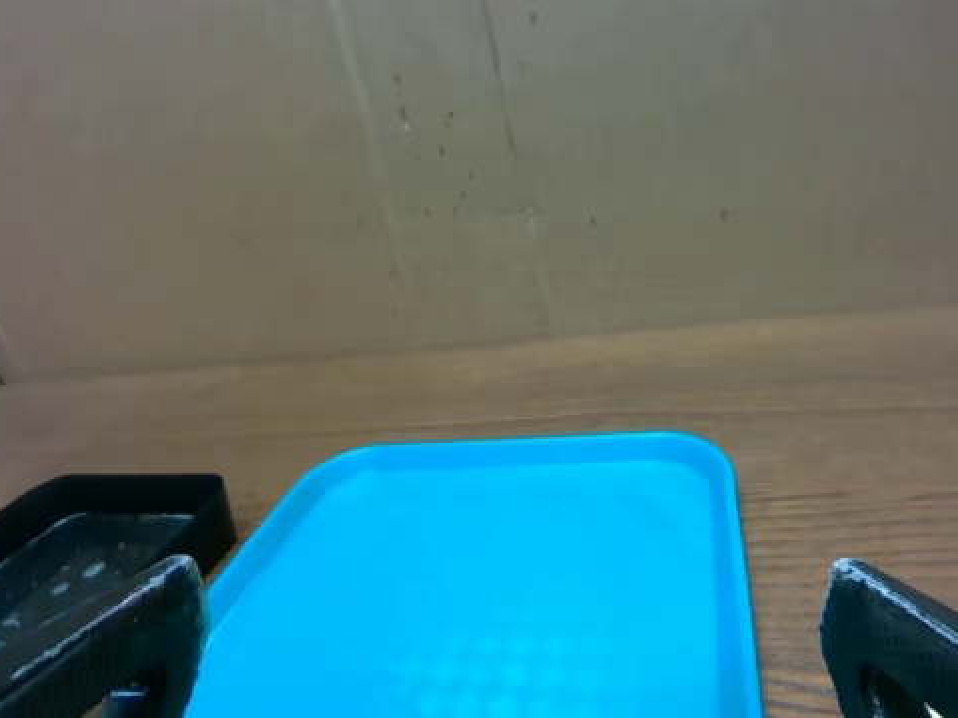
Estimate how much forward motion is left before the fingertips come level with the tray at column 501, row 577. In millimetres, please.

roughly 200 millimetres

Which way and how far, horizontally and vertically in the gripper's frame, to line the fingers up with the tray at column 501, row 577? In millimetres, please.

6 millimetres to the left / 186 millimetres down

